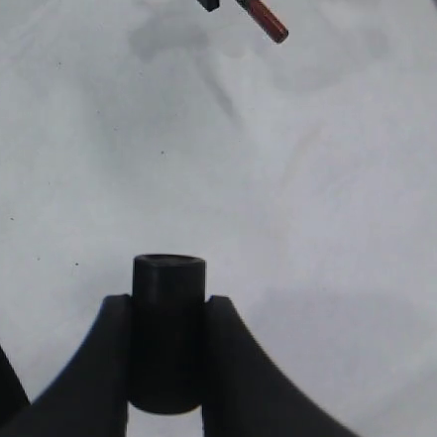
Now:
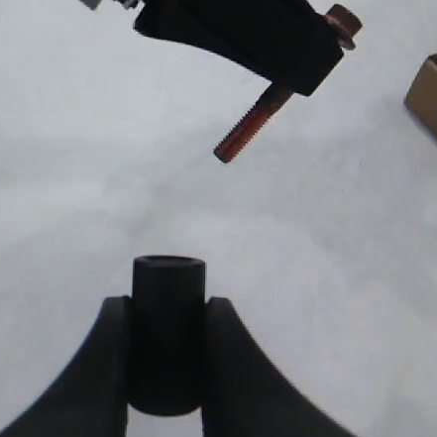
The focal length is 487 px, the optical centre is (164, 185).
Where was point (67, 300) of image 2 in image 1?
out of view
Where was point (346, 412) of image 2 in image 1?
[252, 171]
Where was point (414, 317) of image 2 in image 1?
[328, 98]
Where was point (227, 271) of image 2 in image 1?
[160, 32]
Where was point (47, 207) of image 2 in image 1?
out of view
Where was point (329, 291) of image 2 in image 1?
[257, 65]
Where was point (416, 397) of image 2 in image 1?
[314, 165]
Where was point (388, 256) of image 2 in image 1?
[319, 39]
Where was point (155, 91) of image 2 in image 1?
out of view
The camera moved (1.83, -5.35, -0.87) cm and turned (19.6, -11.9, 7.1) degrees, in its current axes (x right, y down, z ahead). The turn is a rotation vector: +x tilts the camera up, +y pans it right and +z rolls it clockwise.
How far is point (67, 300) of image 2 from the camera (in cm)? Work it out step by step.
Match in image 1: out of view, so can't triangulate
Depth ≈ 36.5 cm
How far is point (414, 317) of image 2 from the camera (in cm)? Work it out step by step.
Match in image 1: (328, 98)
Lens distortion: small
With the camera's turn undone = (328, 98) rotated by (-19.6, 11.9, -7.1) degrees = (446, 238)
Shift in y = 238 - 317 = -79 px
Pixels from centre = 238 - 185 = 53 px
Depth = (focal length * move down - pixels from centre * move ahead) / shift = (487 * (-5.35) - 53 * (-0.87)) / (-79) = (-2605.45 - (-46.11)) / (-79) = -2559.34 / (-79) = 32.4 cm
